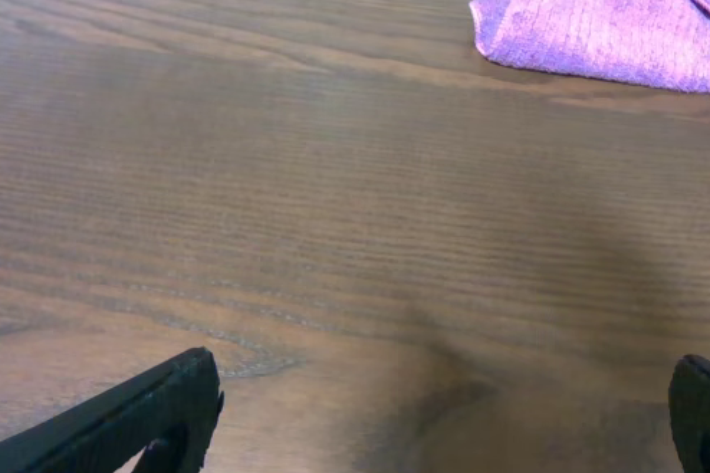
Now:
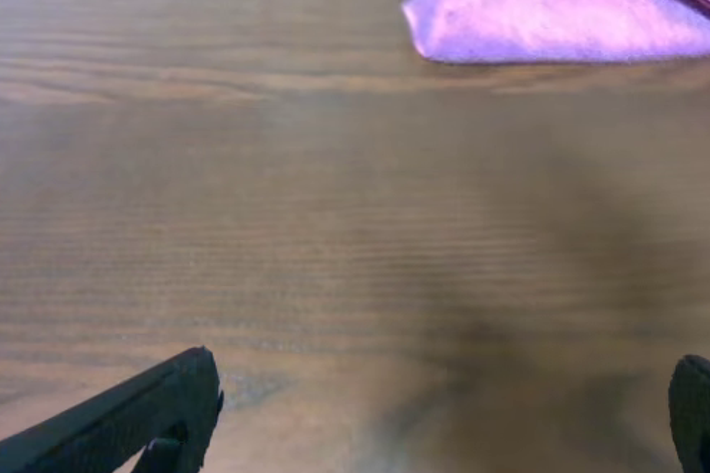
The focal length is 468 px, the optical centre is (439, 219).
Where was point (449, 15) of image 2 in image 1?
[515, 16]
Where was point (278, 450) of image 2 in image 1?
[288, 427]
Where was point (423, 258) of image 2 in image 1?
[461, 253]
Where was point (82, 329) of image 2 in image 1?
[102, 271]
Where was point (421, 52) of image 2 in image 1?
[481, 50]
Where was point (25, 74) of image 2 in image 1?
[82, 12]
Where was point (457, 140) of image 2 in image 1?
[508, 141]
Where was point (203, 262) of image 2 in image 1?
[235, 223]
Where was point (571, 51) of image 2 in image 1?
[632, 71]
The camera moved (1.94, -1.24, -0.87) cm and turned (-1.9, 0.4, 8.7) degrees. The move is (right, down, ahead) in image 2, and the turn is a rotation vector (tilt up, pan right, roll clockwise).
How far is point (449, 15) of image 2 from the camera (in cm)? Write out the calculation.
Match in image 1: (515, 16)
Lens distortion: small
Corrected for the turn = (515, 16) rotated by (1.9, -0.4, -8.7) degrees = (480, -12)
Disparity in x = 480 - 449 = 31 px
Pixels from centre = 480 - 439 = 41 px
Depth = (focal length * move right - pixels from centre * move ahead) / disparity = (468 * 1.94 - 41 * (-0.87)) / 31 = (907.92 - (-35.67)) / 31 = 943.59 / 31 = 30.4 cm
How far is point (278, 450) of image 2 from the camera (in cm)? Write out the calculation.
Match in image 1: (288, 427)
Lens distortion: small
Corrected for the turn = (288, 427) rotated by (1.9, -0.4, -8.7) degrees = (318, 429)
Disparity in x = 318 - 278 = 40 px
Pixels from centre = 318 - 439 = -121 px
Depth = (focal length * move right - pixels from centre * move ahead) / disparity = (468 * 1.94 - (-121) * (-0.87)) / 40 = (907.92 - 105.27) / 40 = 802.65 / 40 = 20.1 cm
